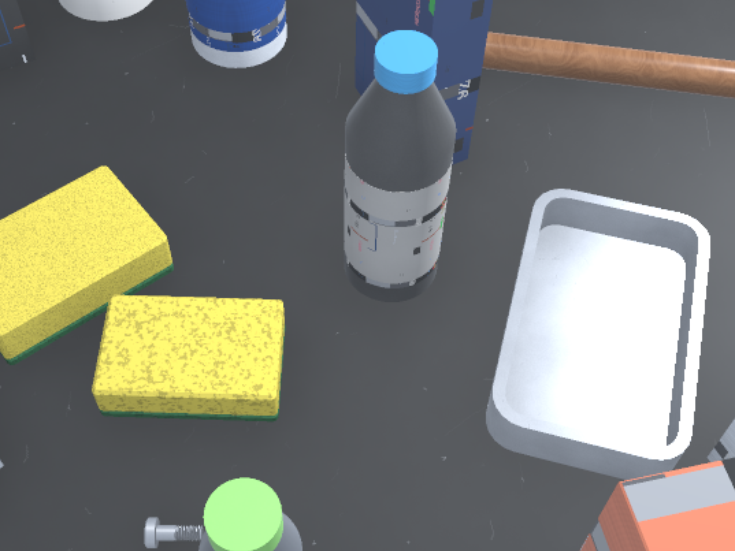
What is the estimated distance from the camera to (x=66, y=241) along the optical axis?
592 mm

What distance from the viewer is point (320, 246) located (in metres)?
0.636

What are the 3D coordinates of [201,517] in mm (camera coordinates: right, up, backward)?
(-87, -127, -534)

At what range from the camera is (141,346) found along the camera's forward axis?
560mm

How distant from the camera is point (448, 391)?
22.86 inches

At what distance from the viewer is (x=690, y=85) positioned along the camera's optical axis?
70.3cm

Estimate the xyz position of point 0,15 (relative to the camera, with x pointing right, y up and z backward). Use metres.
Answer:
(-0.245, 0.173, -0.683)

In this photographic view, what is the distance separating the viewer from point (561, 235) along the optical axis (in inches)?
25.28

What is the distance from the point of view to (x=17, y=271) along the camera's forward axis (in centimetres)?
58.0

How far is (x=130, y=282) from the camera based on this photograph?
60.1cm

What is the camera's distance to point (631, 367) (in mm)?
589

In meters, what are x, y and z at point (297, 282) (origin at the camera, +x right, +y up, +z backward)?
(-0.042, -0.004, -0.621)
